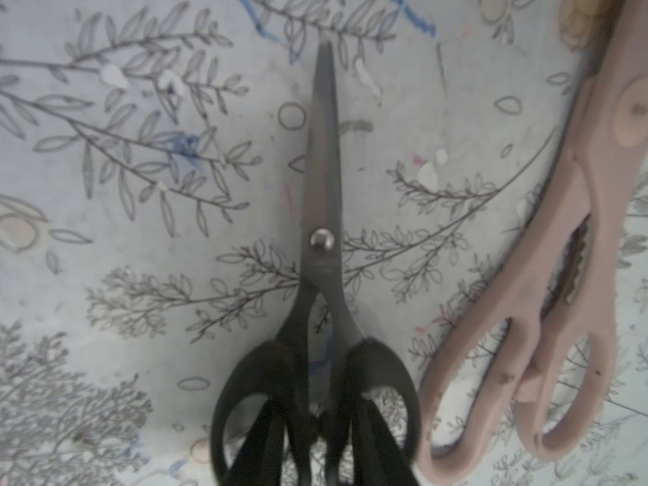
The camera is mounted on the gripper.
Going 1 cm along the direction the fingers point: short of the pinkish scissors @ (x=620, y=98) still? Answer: Yes
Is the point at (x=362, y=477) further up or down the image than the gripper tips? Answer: Down
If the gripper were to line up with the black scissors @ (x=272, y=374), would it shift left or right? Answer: Left
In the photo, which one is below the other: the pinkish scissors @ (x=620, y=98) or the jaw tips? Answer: The jaw tips
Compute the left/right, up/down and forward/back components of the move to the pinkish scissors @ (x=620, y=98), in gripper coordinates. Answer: Right 0.079 m; up 0.080 m; forward 0.028 m
